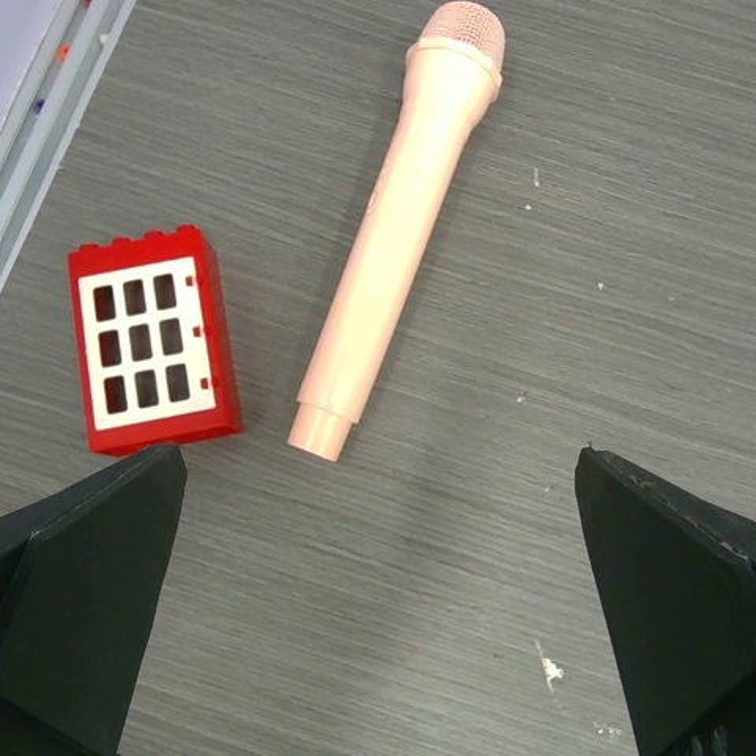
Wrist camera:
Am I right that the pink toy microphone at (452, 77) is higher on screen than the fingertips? Yes.
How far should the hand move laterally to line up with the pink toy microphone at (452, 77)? Right 1.3 inches.
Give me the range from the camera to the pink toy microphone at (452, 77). 12.7 inches.
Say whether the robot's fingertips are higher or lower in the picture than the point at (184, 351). Lower.
